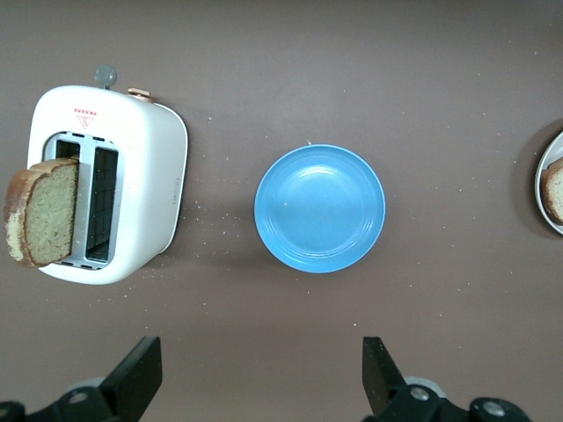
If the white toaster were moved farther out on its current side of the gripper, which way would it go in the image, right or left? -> left
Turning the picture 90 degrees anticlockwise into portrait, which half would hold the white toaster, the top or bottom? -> bottom
